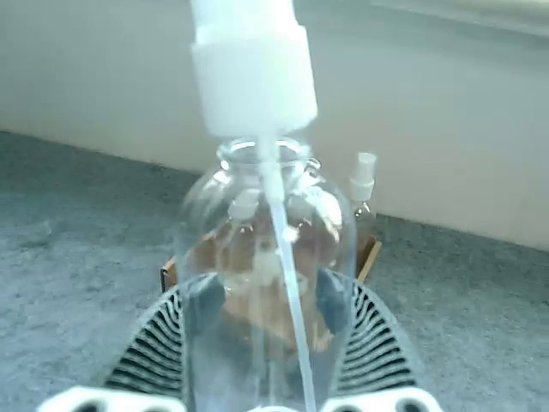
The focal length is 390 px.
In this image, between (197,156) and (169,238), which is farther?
(197,156)

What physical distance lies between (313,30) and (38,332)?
0.37 meters

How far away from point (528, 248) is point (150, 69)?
502 mm

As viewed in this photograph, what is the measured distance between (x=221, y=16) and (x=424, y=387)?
0.344ft

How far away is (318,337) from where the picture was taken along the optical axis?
0.392 ft

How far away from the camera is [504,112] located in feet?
1.31

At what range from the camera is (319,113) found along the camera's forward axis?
44.8cm

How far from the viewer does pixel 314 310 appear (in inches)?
4.69

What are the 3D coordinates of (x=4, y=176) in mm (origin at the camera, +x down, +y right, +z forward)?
(-36, -338, 469)

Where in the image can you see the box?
(170, 276)

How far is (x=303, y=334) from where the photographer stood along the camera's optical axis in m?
0.12

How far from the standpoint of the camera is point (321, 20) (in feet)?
1.27

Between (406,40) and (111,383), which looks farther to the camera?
(406,40)

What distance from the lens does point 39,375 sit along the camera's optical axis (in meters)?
0.29

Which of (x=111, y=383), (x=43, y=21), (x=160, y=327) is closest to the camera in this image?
(x=111, y=383)

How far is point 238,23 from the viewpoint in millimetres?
98

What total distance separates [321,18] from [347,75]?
0.06 meters

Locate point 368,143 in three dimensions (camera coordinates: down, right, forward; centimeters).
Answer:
(-7.4, 10.0, 45.6)
